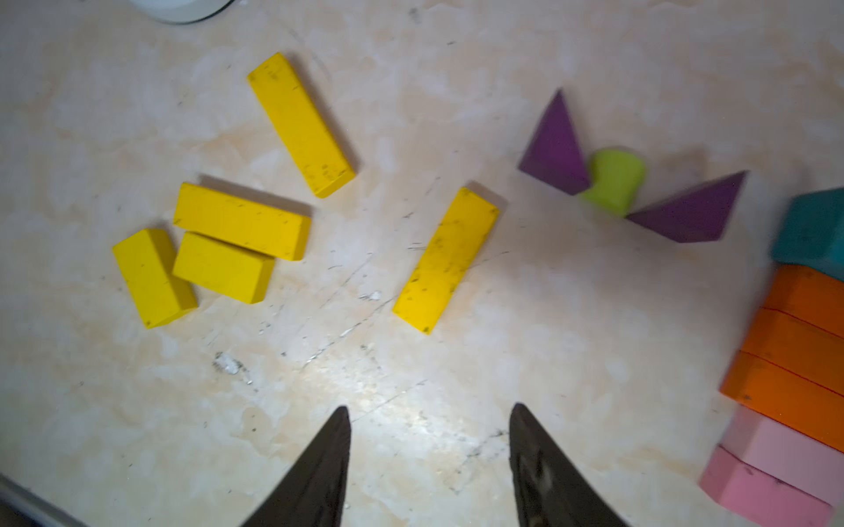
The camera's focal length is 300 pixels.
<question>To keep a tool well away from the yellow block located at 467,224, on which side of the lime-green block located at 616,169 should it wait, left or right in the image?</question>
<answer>right</answer>
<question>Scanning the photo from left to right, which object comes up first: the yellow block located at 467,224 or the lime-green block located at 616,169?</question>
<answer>the yellow block</answer>
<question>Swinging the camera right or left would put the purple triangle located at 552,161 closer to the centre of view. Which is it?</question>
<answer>right</answer>
